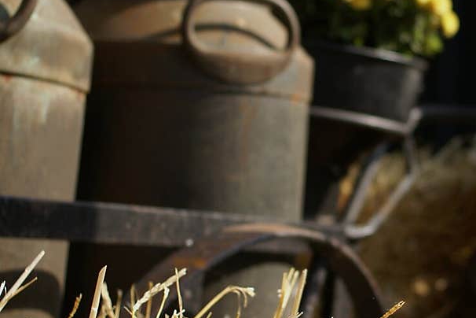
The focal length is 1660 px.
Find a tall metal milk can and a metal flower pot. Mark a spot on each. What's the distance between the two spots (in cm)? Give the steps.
Tall metal milk can: at (191, 81), depth ≈ 200.6 cm
Metal flower pot: at (355, 112), depth ≈ 236.5 cm
Difference in the image plane ≈ 20.1 cm
Depth difference = 236.5 - 200.6 = 35.9 cm
Straight-line distance = √(difference in the image plane² + depth difference²) = √(20.1² + 35.9²) = 41.1 cm
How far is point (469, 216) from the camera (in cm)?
323.2
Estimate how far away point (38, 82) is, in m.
1.800
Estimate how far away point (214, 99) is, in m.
2.020
